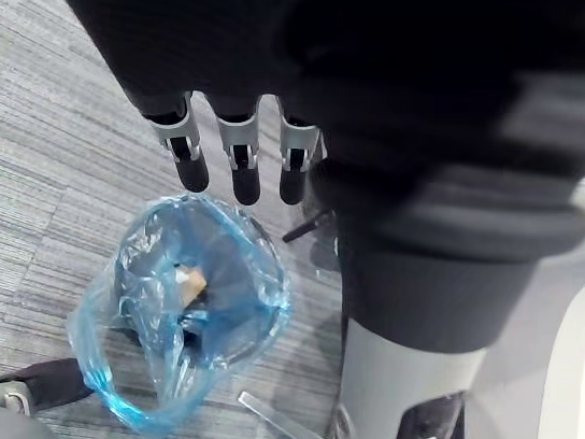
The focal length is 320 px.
the depth at the surface at [229, 383] in centimetres?
63.2 centimeters or so.
Which of the surface at [177, 72] and the surface at [85, 273] is the camera farther from?
The farther one is the surface at [85, 273].
Compute the norm of the vector from the surface at [85, 273] to the surface at [13, 419]. Give it in centimetres.
Looks like 37.9 centimeters.
Between the surface at [13, 419] and the surface at [102, 71], how much farther out is the latter in centimetres?
I'd say 46.5 centimeters.
